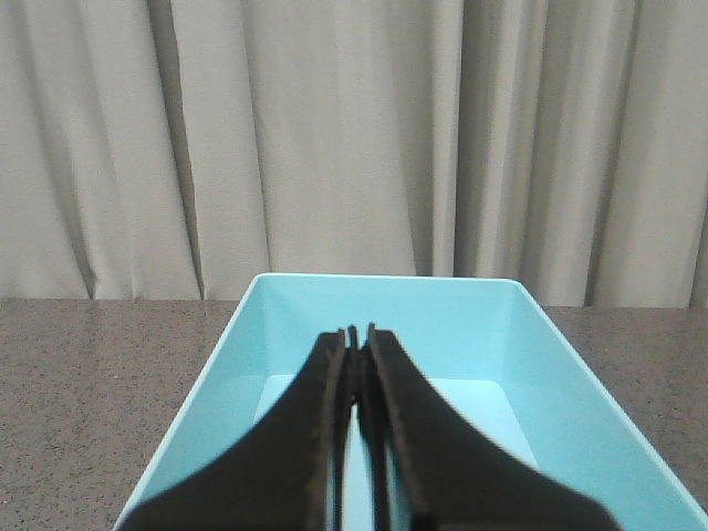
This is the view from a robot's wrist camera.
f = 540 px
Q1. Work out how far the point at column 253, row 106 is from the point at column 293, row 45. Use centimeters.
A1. 8.4 centimeters

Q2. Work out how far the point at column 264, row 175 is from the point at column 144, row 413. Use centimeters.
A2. 30.9 centimeters

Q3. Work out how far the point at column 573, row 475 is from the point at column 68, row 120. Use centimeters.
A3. 62.4 centimeters

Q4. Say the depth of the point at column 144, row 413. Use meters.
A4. 0.460 meters

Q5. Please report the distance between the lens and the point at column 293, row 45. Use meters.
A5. 0.619 meters

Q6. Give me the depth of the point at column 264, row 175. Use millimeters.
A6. 660 millimeters

